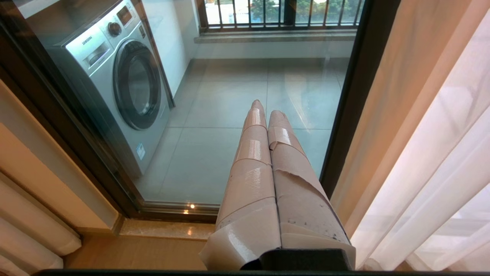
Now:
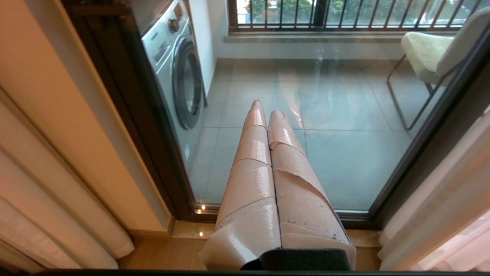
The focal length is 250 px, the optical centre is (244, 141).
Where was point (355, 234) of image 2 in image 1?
hidden
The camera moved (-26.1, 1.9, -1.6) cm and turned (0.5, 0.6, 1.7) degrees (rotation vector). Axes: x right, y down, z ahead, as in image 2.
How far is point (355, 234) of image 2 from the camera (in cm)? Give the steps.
Match in image 1: hidden, so can't triangulate
Depth ≈ 122.6 cm
